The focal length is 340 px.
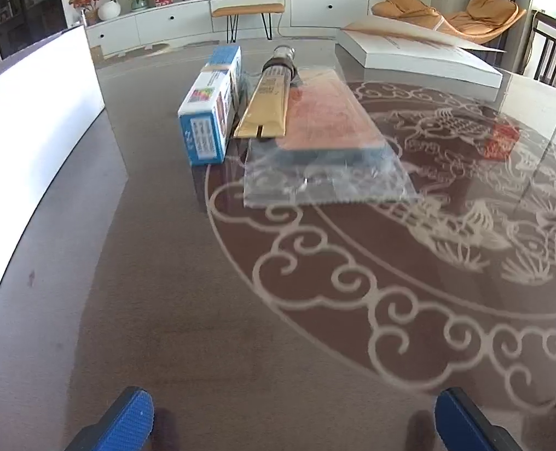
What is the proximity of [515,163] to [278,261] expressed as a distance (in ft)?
0.738

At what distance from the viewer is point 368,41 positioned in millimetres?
387

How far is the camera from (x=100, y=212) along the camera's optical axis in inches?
7.54

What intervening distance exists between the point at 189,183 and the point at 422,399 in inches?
6.81

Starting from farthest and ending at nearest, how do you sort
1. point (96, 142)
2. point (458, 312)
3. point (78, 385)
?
point (96, 142) → point (458, 312) → point (78, 385)

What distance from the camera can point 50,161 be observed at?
22.3 centimetres

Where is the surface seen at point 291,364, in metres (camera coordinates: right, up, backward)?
(0.005, -0.053, -0.122)

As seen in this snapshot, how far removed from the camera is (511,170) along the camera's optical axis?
222 millimetres

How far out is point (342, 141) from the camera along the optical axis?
21.3 centimetres

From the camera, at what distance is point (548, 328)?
0.125 meters

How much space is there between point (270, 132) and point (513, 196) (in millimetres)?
175

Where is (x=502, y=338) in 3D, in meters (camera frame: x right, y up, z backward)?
(0.104, -0.047, -0.124)

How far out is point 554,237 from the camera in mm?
171

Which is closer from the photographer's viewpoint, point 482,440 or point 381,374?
point 482,440

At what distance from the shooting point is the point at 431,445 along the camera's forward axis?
95 millimetres

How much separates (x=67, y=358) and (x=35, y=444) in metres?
0.044

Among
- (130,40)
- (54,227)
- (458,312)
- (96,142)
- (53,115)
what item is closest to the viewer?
(458,312)

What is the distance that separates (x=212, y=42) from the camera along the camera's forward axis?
2384 millimetres

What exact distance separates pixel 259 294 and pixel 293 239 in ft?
0.119

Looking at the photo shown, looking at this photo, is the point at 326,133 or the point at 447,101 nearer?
the point at 326,133

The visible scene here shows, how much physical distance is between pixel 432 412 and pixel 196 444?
0.090 meters

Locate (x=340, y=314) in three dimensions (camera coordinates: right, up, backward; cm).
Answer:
(2.6, -3.7, -13.7)

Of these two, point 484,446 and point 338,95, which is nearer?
point 484,446
